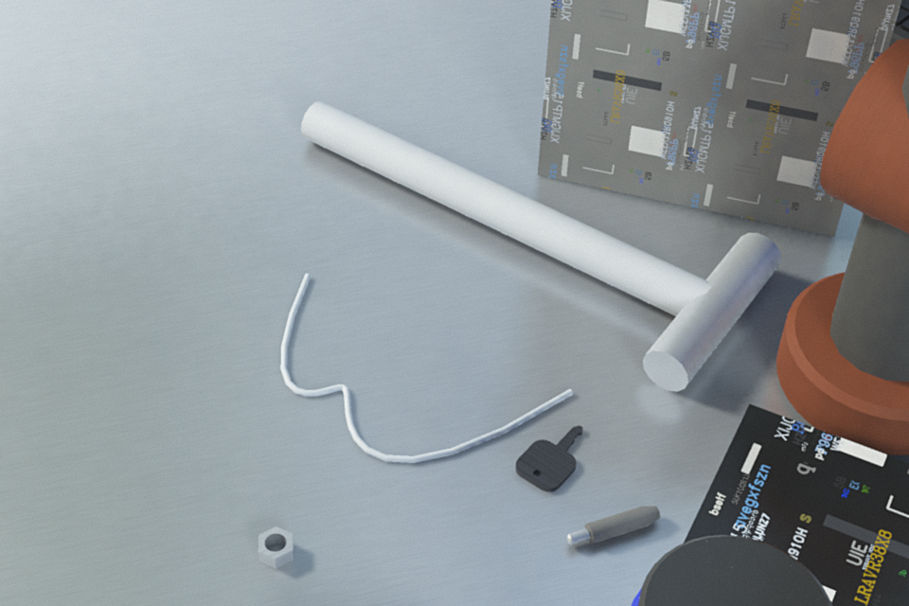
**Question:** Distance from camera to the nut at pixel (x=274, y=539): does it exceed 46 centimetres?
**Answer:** yes

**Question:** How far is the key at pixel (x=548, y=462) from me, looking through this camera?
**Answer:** ~73.5 centimetres

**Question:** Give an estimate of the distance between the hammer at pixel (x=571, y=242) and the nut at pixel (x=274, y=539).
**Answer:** ~24.2 centimetres

